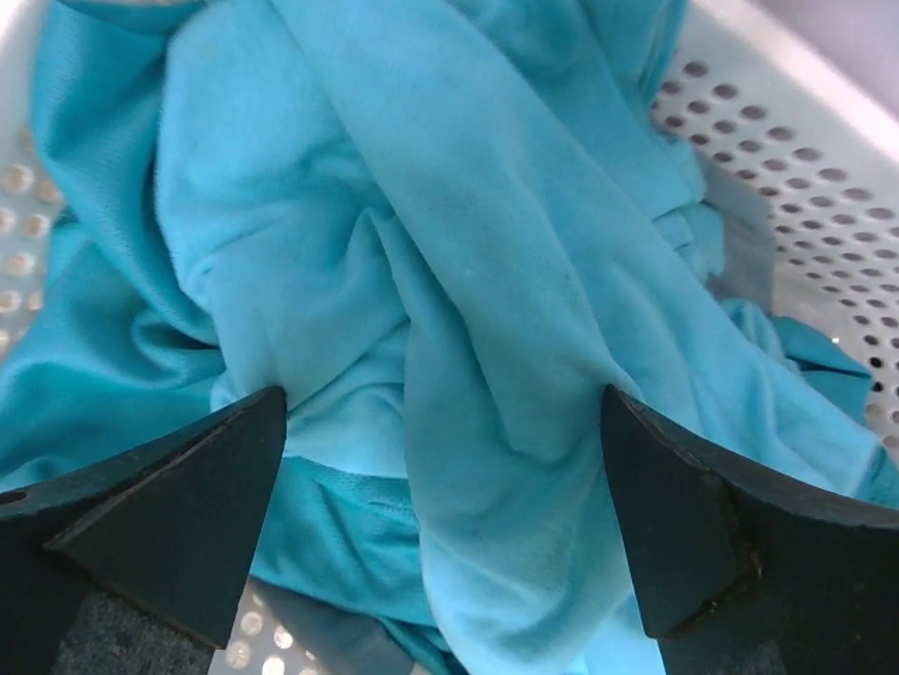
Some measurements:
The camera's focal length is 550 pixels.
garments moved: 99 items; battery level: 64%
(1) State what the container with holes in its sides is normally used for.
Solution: Holding laundry or other household items
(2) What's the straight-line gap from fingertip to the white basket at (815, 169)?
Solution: Looks like 147 millimeters.
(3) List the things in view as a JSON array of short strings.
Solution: ["blue and teal fabric", "white perforated basket", "grey fabric", "black gripper jaws"]
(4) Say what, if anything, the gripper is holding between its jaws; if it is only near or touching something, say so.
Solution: Nothing clearly gripped; its open jaws are at the blue cloth
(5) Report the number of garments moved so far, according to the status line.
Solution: 99 items
